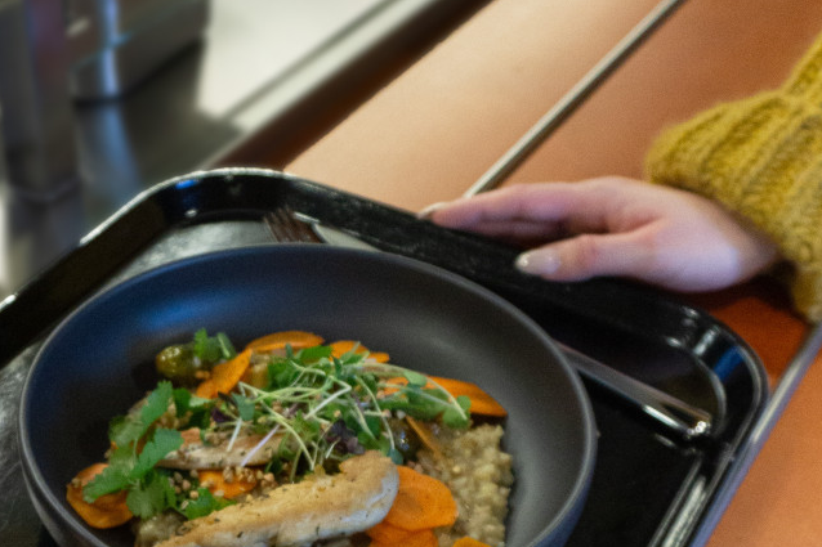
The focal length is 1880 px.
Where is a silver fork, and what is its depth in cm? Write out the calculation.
Pixel: (577, 361)
Edge pixels: (267, 214), (711, 426)
Apparent span = sqrt((711 - 267)**2 + (426 - 214)**2) = 492 px
Physical span ~ 19.1 cm
Depth = focal length * physical span / apparent span = 1880 * 19.1 / 492 = 73.0 cm
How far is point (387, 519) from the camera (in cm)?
64.5
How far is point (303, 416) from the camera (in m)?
0.668
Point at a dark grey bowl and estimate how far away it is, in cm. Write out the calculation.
Pixel: (334, 310)
Edge pixels: (21, 408), (594, 440)
Apparent span = sqrt((594 - 21)**2 + (440 - 408)**2) = 574 px
Physical span ~ 21.5 cm
Depth = focal length * physical span / apparent span = 1880 * 21.5 / 574 = 70.4 cm
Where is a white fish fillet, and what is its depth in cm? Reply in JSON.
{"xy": [287, 514], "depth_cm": 62.1}
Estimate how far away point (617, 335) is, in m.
0.760
